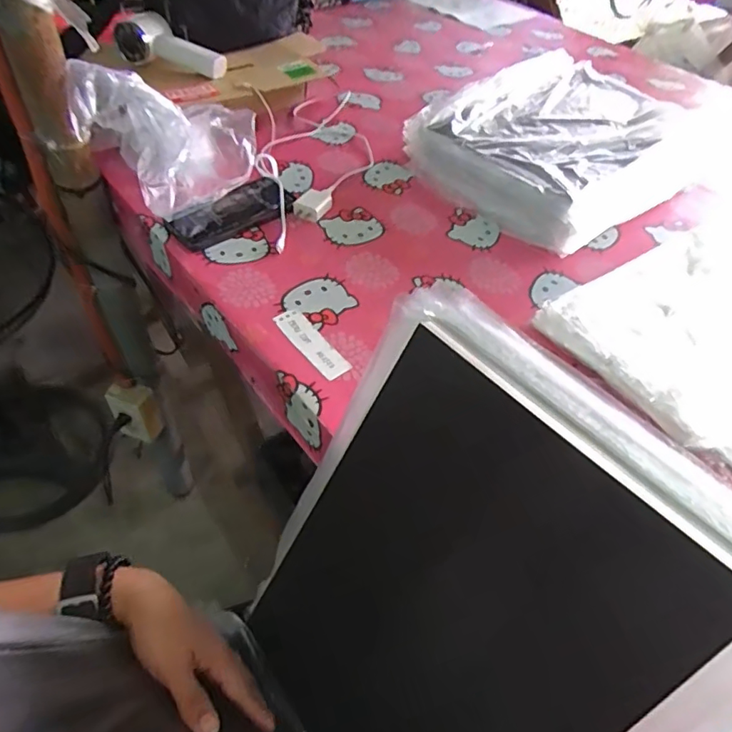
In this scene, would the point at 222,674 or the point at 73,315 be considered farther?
the point at 73,315

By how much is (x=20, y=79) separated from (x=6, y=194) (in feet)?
2.180

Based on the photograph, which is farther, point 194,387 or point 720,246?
point 194,387

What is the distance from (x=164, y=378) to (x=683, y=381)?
121.7cm

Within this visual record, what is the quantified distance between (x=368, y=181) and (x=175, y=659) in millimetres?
642

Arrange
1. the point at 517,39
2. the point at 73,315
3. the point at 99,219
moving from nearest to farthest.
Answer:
the point at 99,219 → the point at 517,39 → the point at 73,315

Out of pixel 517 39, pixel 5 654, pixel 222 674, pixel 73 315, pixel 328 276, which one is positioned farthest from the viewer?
pixel 73 315

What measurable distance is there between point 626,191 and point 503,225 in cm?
17.6

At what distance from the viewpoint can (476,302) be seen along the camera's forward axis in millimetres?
406

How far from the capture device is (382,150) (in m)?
0.851

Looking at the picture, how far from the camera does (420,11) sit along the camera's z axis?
1.324m

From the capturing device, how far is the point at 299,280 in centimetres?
63.4

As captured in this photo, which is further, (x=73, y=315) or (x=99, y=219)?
(x=73, y=315)

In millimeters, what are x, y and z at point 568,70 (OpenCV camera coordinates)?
(339, -493, 891)

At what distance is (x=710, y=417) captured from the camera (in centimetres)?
50.4

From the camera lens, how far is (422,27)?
126.4cm

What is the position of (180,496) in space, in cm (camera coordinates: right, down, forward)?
(-46.9, 32.8, 134.7)

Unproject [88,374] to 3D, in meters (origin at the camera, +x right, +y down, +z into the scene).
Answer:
(-0.813, 0.026, 1.566)

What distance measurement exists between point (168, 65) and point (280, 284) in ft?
1.441

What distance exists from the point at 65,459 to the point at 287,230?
1.083 meters

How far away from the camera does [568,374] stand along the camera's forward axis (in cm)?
36.9

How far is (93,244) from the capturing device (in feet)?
2.613

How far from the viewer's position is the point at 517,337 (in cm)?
39.1
